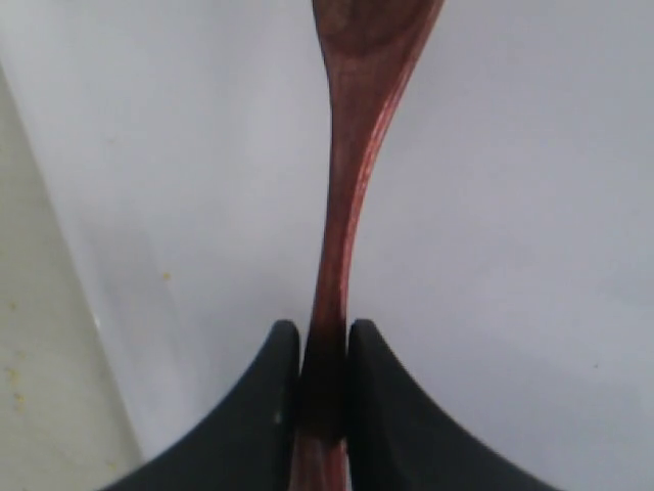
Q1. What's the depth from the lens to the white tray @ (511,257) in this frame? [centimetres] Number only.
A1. 13.1

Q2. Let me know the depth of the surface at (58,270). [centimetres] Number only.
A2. 16.4

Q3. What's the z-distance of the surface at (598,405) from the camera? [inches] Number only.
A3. 4.9

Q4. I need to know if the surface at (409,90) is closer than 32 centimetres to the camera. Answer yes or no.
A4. Yes

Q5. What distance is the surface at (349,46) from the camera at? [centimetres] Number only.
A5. 10.7

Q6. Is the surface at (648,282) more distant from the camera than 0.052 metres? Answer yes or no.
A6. Yes

